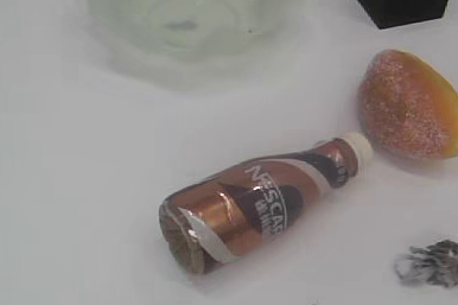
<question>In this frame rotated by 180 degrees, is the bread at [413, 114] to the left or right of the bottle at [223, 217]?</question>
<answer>left</answer>
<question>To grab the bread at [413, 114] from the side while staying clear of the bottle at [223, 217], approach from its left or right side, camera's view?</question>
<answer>right</answer>
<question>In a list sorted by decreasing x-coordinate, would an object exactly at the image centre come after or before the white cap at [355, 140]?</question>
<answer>after</answer>
